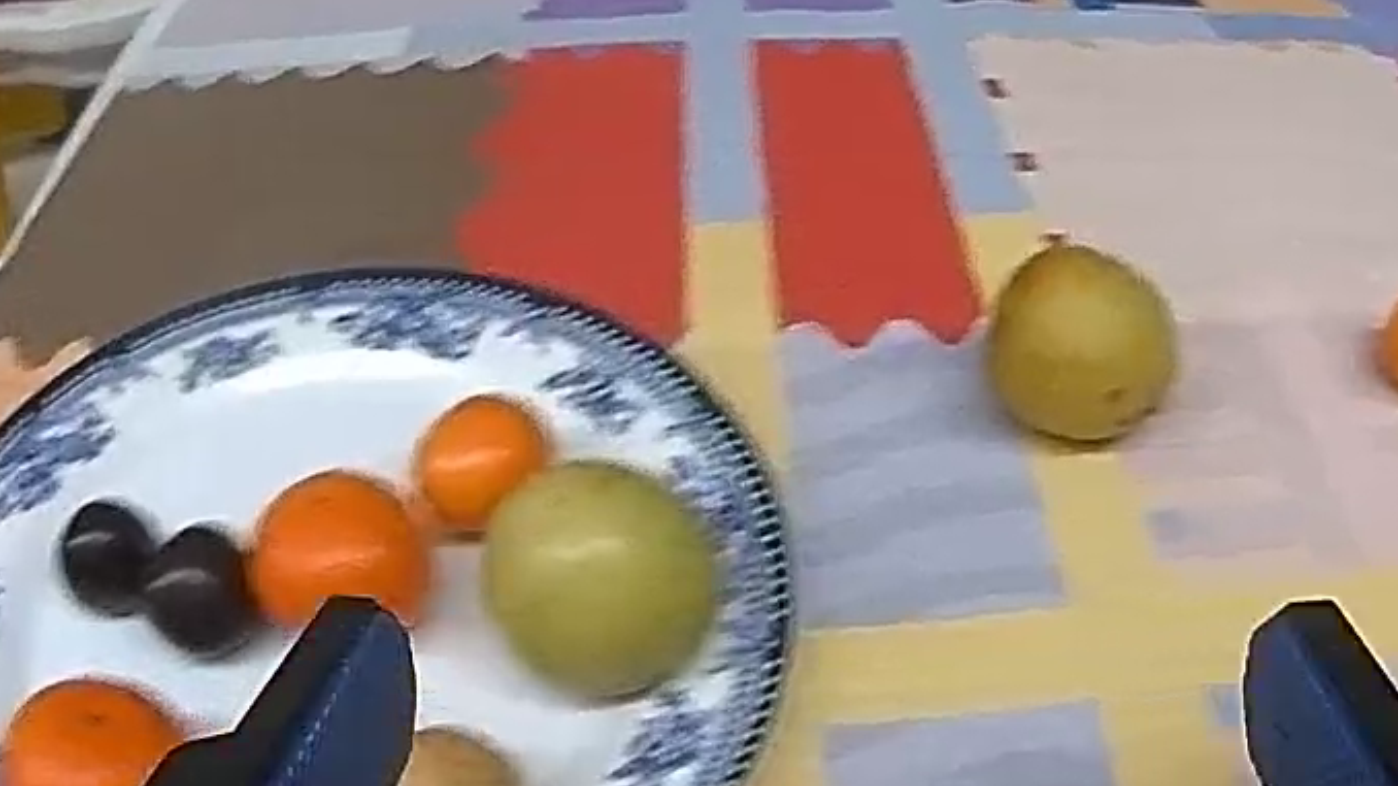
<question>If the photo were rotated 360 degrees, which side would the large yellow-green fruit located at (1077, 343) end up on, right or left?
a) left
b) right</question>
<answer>b) right</answer>
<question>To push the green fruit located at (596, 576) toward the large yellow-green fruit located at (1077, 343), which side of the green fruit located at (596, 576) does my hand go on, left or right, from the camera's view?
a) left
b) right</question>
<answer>a) left</answer>
